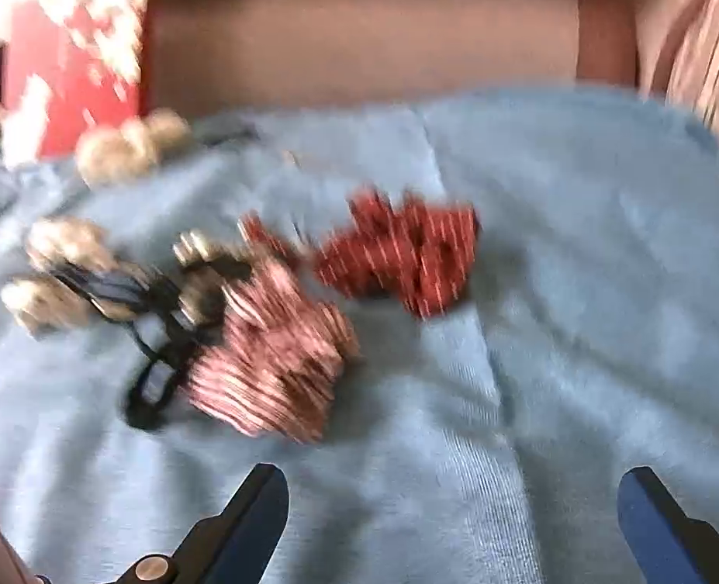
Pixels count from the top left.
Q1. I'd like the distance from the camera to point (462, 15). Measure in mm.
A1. 512 millimeters

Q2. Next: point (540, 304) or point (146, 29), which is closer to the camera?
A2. point (540, 304)

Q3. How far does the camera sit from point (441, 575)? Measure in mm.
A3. 148 millimeters

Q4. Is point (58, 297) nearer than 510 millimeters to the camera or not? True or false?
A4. true

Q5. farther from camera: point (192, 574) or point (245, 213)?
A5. point (245, 213)

